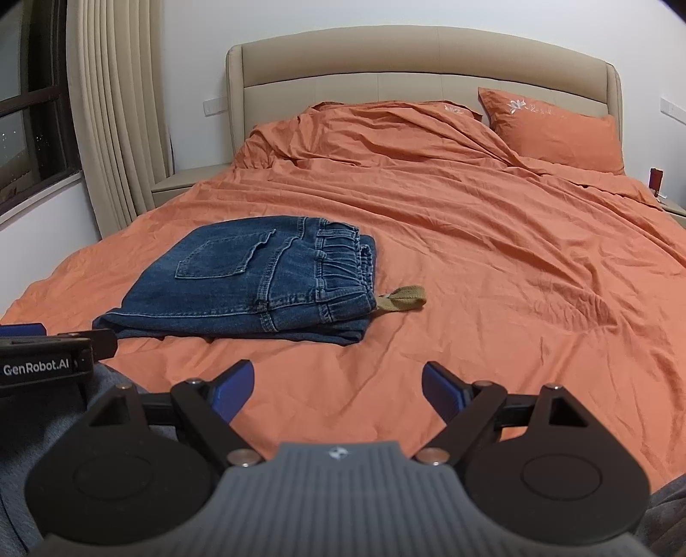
**Question:** Could you estimate how far the spot at column 398, row 23 is from the camera? No need to be exact.
**Answer:** approx. 41 inches

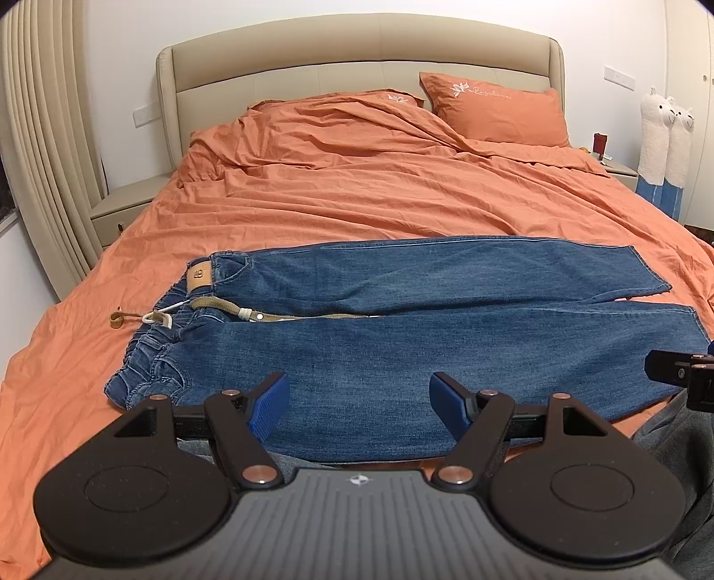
**Question:** Could you estimate how far the spot at column 129, row 170 is from the camera? No need to be exact.
**Answer:** approx. 52 inches

